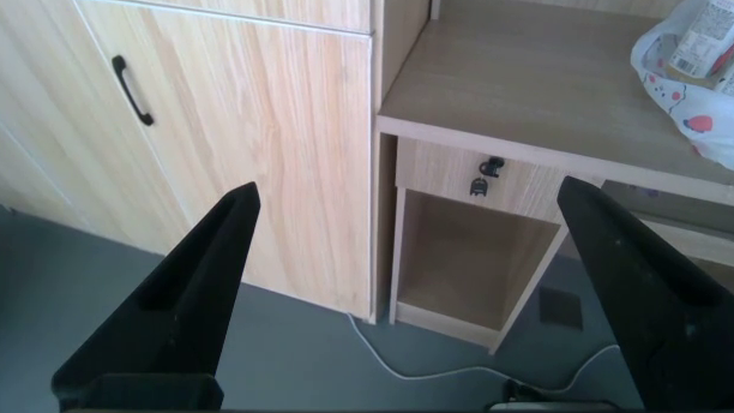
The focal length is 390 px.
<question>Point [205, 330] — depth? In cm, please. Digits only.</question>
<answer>9.2</answer>
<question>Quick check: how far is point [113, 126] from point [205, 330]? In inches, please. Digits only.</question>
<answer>29.7</answer>
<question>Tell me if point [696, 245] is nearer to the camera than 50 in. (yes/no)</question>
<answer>Yes.</answer>
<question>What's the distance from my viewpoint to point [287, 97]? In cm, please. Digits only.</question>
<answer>54.5</answer>
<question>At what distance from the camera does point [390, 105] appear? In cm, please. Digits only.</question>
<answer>54.6</answer>
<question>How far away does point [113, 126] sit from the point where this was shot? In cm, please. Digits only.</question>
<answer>69.9</answer>
